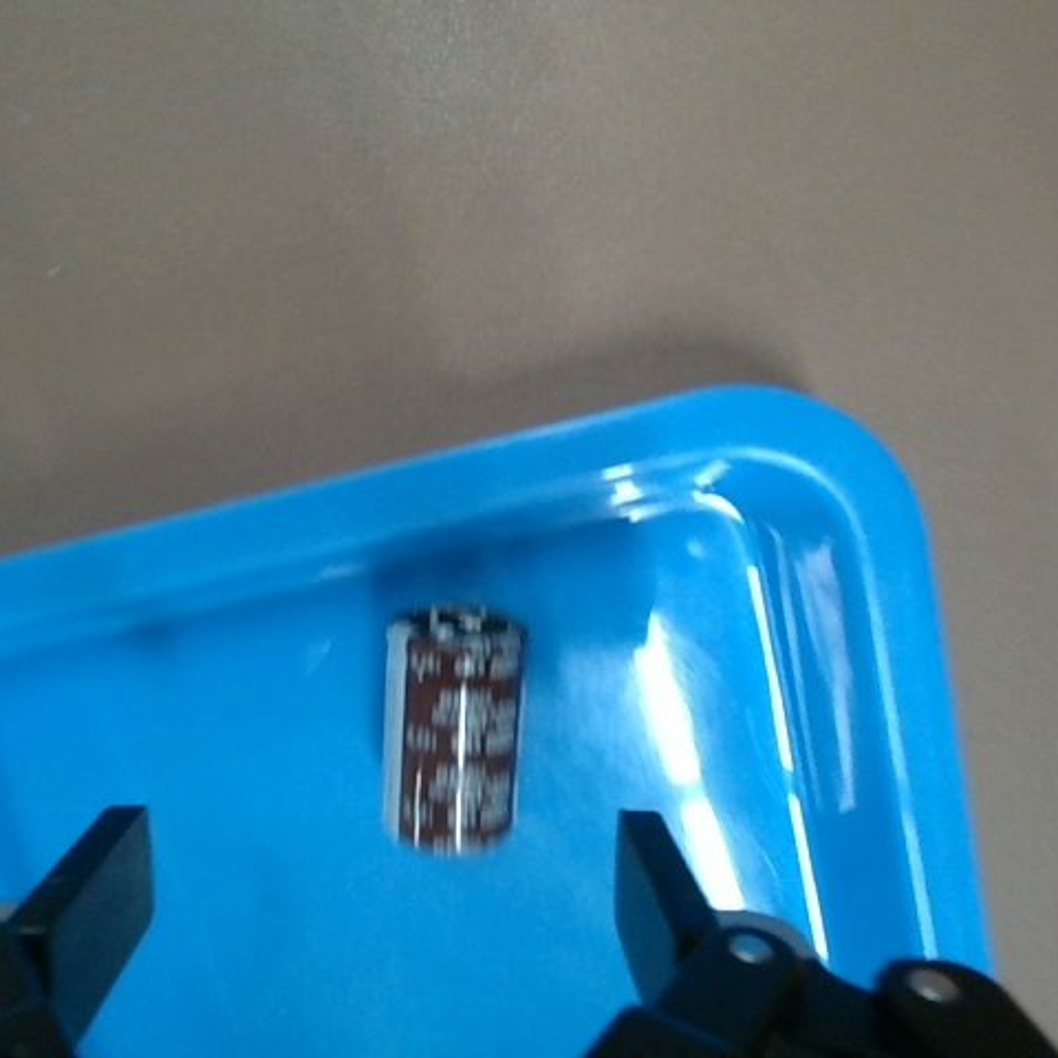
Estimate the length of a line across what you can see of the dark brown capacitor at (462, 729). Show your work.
Real size ≈ 2.8 cm
Opposite edges: (385, 725), (519, 732)
Size in the image = √((519 − 385)² + (732 − 725)²) = 134 px
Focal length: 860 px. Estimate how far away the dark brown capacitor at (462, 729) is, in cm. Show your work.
Depth = focal length × real size ÷ size in the image = 860 × 2.8 ÷ 134 = 18.0 cm
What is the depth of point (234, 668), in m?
0.203
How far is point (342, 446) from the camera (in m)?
0.194
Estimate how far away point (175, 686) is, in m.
0.205
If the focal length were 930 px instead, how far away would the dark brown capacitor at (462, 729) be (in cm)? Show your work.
Depth = focal length × real size ÷ size in the image = 930 × 2.8 ÷ 134 = 19.4 cm
